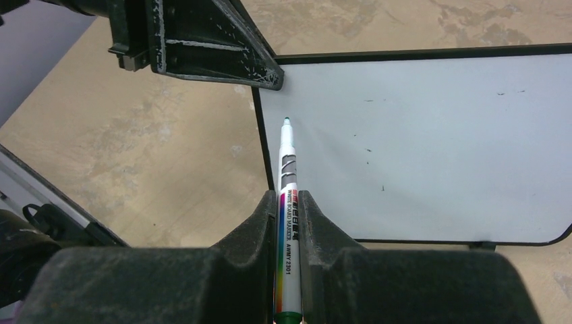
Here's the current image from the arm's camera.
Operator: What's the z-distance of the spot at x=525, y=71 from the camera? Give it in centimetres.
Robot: 19.8
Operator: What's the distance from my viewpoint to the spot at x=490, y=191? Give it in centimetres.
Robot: 26.8
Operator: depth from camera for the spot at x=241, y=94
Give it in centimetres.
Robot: 41.8
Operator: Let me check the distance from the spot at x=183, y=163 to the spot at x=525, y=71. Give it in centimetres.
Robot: 37.3
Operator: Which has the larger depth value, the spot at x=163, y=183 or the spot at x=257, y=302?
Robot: spot at x=163, y=183
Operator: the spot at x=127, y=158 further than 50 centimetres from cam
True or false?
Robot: false
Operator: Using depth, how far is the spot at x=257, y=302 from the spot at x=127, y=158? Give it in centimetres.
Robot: 41.7
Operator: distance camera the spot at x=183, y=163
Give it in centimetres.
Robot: 40.0
